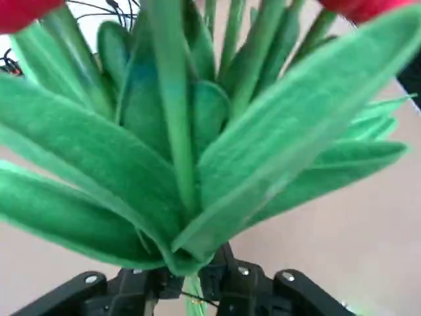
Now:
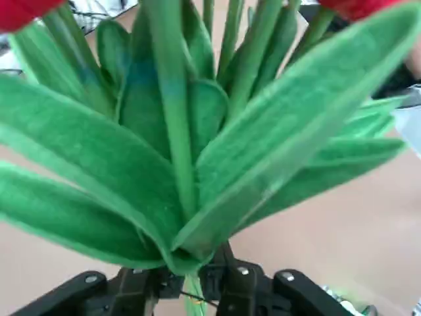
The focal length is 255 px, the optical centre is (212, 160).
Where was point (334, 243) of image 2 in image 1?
[360, 260]
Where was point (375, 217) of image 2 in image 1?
[410, 237]
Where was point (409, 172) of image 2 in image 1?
out of view
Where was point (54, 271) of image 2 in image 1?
[86, 259]
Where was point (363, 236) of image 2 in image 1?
[394, 256]
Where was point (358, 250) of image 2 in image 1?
[386, 269]
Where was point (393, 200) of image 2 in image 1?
out of view
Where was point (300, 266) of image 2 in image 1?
[321, 280]
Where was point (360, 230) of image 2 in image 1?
[392, 249]
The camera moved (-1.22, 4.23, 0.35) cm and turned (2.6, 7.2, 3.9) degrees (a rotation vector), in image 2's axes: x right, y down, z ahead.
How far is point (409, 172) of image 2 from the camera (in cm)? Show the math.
In image 1: out of view, so can't triangulate
Depth by eye ~ 86.2 cm
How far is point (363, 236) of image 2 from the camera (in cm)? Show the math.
In image 1: (394, 256)
Lens distortion: small
Without the rotation = (394, 256) rotated by (-2.6, -7.2, -3.9) degrees = (358, 250)
Shift in y = 250 - 236 = 14 px
Pixels from centre = 250 - 160 = 90 px
Depth = (focal length * move down - pixels from centre * move ahead) / shift = (255 * 4.23 - 90 * 0.35) / 14 = (1078.65 - 31.5) / 14 = 1047.15 / 14 = 74.8 cm
